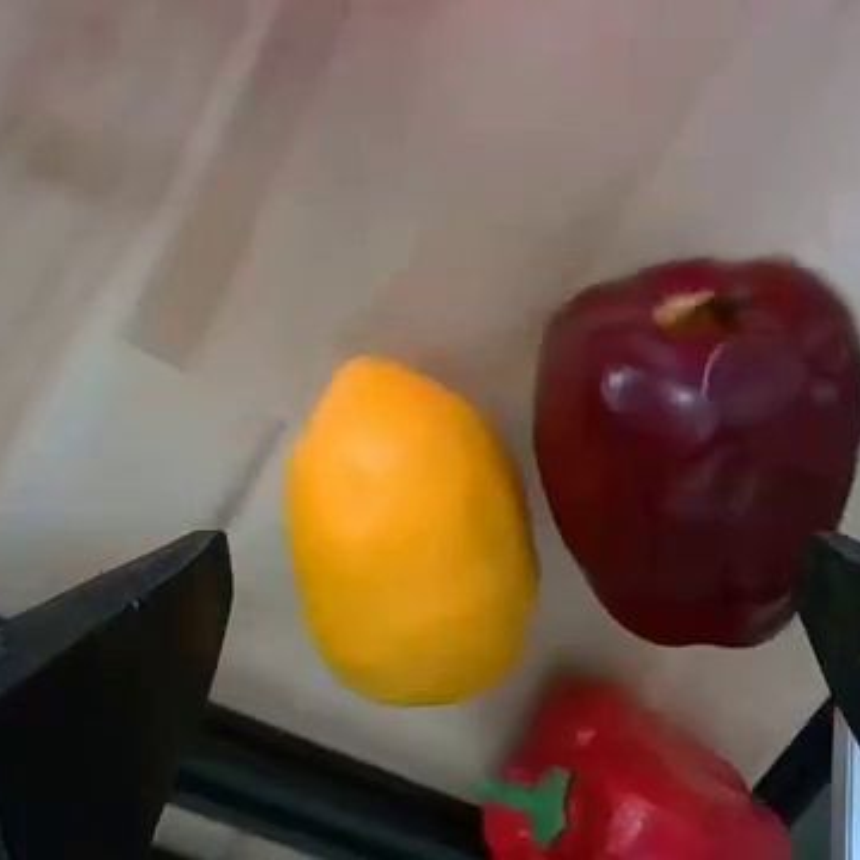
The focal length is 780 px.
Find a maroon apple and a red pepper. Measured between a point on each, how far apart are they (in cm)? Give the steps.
Maroon apple: pixel (698, 428), depth ≈ 13.8 cm
Red pepper: pixel (615, 789), depth ≈ 18.1 cm
Difference in the image plane ≈ 8.5 cm
Depth difference = 18.1 − 13.8 = 4.3 cm
Distance = √(difference in the image plane² + depth difference²) = √(8.5² + 4.3²) = 9.5 cm
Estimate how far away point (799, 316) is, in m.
0.143
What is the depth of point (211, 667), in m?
0.101
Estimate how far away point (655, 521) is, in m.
0.144
